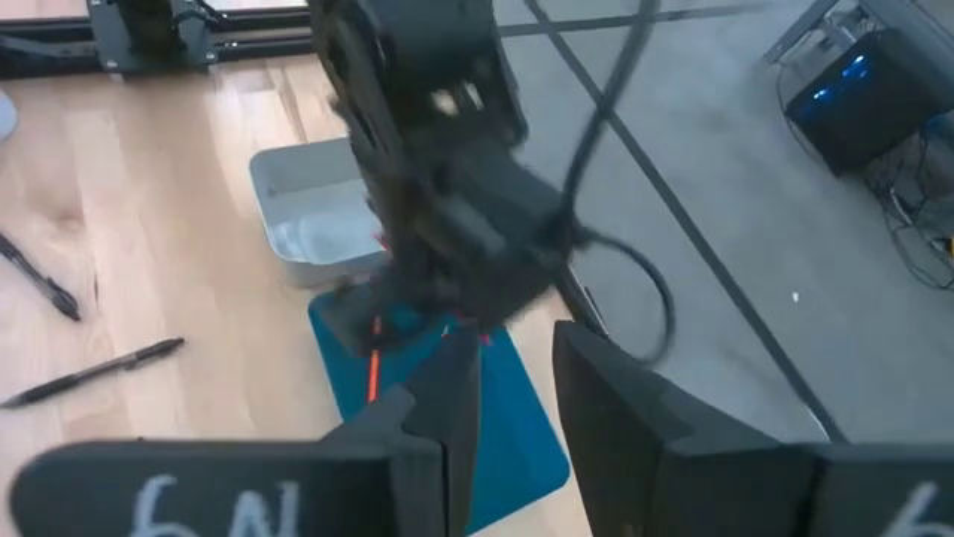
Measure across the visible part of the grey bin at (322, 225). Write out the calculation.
Real size ≈ 15.3 cm
Opposite edges: (300, 145), (336, 278)
Size in the image = √((336 - 300)² + (278 - 145)²) = 138 px
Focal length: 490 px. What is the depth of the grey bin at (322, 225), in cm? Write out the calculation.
Depth = focal length · real size / size in the image = 490 · 15.3 / 138 = 54.3 cm
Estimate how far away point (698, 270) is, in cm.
185.9
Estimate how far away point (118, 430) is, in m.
0.431
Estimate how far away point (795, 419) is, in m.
1.664
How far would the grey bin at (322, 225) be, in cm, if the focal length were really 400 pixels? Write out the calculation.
Depth = focal length · real size / size in the image = 400 · 15.3 / 138 = 44.3 cm
